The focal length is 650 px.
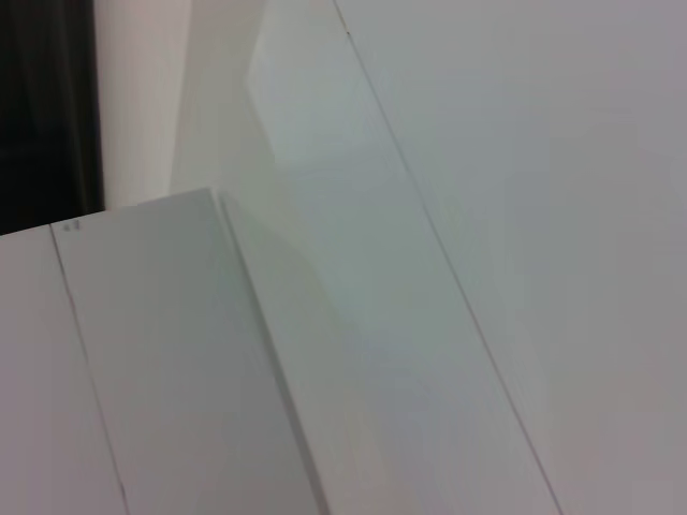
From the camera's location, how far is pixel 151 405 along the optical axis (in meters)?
1.273

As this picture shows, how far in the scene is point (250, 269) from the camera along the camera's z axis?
133.7cm

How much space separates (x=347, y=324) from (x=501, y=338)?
36.0 centimetres

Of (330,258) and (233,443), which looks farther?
(233,443)

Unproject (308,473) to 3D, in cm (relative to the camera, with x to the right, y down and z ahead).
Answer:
(-8.3, 42.3, 129.1)

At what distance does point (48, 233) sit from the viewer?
1341 millimetres

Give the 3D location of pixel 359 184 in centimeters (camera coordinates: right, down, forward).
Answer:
(1.0, -9.5, 81.0)

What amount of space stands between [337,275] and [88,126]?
2067 mm

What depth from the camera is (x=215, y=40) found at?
114.8 cm

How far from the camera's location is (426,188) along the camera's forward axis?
26.68 inches

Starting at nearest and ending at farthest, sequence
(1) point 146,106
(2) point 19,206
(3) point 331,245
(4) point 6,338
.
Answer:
1. (3) point 331,245
2. (4) point 6,338
3. (1) point 146,106
4. (2) point 19,206

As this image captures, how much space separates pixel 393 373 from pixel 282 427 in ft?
1.702

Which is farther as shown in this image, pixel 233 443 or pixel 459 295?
pixel 233 443

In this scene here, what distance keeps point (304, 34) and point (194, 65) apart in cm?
52.7

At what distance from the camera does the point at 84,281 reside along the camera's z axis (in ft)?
4.349

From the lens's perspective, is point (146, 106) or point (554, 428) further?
point (146, 106)

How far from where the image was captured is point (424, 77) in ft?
2.069

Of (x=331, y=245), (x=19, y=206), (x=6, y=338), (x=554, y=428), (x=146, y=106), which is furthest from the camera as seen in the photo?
(x=19, y=206)

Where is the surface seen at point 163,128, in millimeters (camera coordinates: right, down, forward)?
(-477, -337, 1669)

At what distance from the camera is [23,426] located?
1211 millimetres

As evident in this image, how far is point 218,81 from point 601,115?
87.0cm

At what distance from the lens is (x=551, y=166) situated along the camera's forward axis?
516 millimetres

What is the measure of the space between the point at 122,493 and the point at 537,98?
1.061 metres
